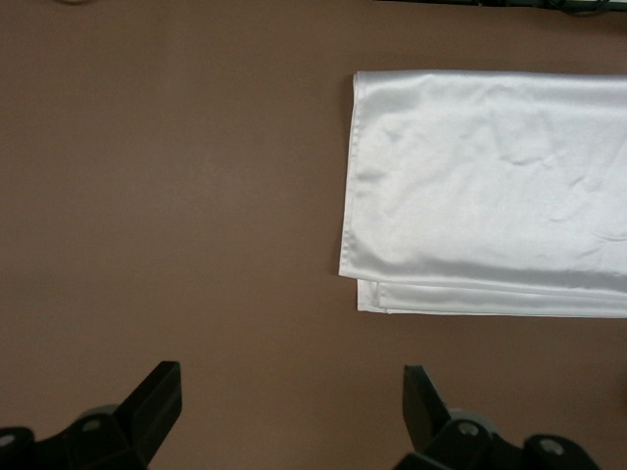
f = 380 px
- Need depth of the point at (530, 336) from the camera. (in inches)
- I'd say 22.9 in.
- Check: the point at (597, 126) nearer than 10 in to camera? Yes or no?
- No
- what's the real distance the cloth seen at (490, 187) to the point at (504, 401)
(in inches)
- 13.2 in
- What's the distance to the point at (462, 147) from the camera position in inches?
- It's roughly 22.2 in from the lens.
- what depth is the cloth seen at (490, 187) at
(in inches)
- The cloth seen at (490, 187) sits about 22.3 in away.
